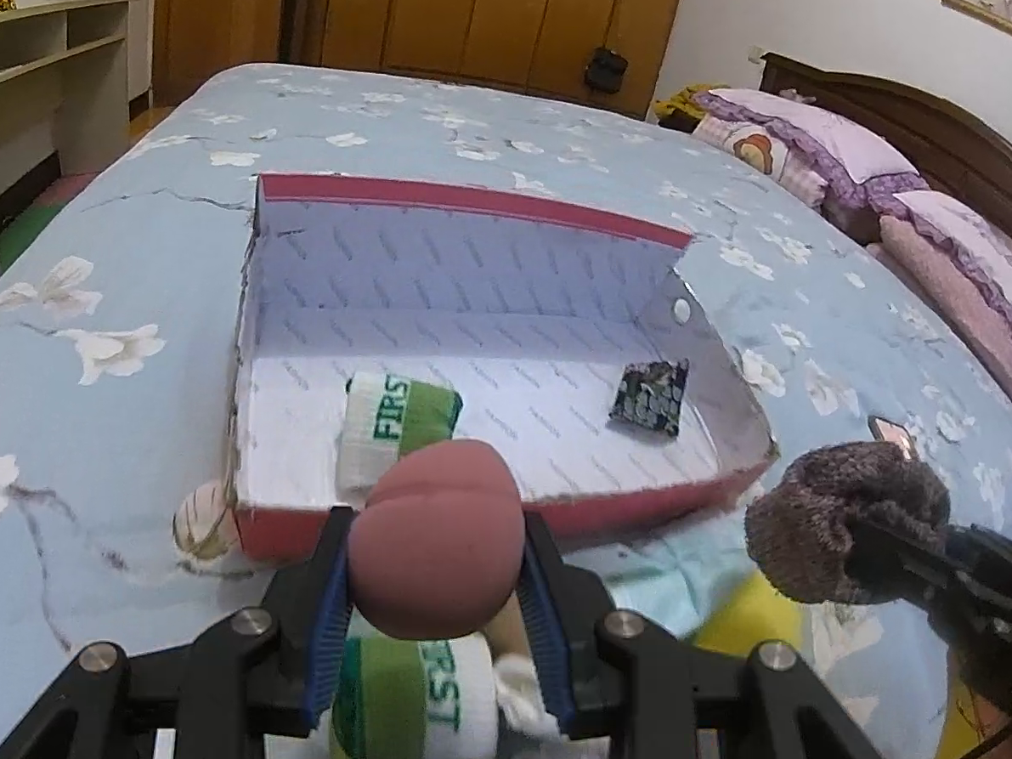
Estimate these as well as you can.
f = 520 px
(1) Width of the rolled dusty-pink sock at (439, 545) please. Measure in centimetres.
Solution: Roughly 3.6 cm
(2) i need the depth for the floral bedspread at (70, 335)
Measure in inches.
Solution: Roughly 10.5 in
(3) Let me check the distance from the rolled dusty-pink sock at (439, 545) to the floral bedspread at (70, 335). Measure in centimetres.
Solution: Roughly 29.1 cm
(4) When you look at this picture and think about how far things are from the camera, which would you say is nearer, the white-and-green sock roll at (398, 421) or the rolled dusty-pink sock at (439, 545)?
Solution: The rolled dusty-pink sock
